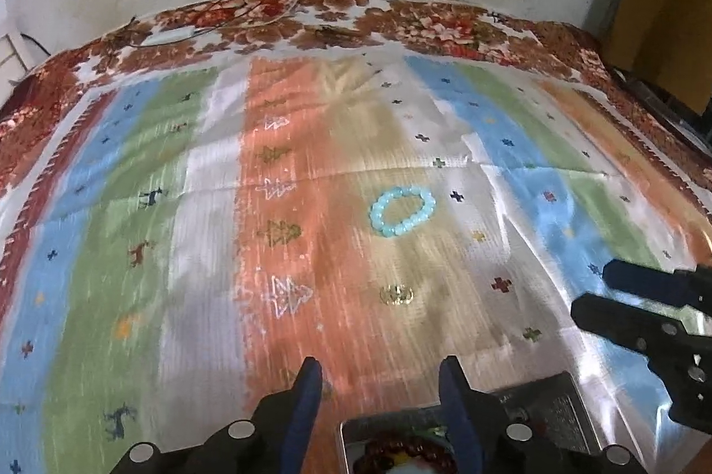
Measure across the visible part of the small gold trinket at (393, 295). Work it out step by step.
Real size ≈ 2.9 cm
Endpoints: (379, 296), (414, 294)
Apparent size = √((414 - 379)² + (296 - 294)²) = 35 px
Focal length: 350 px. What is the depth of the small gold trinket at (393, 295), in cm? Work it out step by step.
Depth = focal length × real size / apparent size = 350 × 2.9 / 35 = 29.0 cm
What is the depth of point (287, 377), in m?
0.231
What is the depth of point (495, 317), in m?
0.284
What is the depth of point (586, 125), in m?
0.602
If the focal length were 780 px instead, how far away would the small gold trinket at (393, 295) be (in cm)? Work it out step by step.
Depth = focal length × real size / apparent size = 780 × 2.9 / 35 = 64.6 cm
